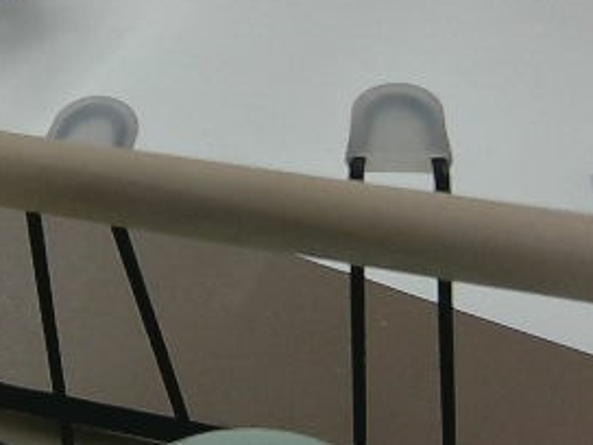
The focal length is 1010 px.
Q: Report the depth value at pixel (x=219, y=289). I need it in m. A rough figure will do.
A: Approx. 0.39 m.
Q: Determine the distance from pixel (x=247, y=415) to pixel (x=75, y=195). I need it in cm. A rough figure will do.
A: Approx. 19 cm.
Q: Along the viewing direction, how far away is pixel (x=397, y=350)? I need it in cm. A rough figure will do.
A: Approx. 37 cm.
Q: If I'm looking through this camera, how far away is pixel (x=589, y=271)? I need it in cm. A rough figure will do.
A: Approx. 16 cm.
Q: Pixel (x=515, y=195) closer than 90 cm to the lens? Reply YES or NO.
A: YES.
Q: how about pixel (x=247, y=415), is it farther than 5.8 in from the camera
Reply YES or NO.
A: YES.
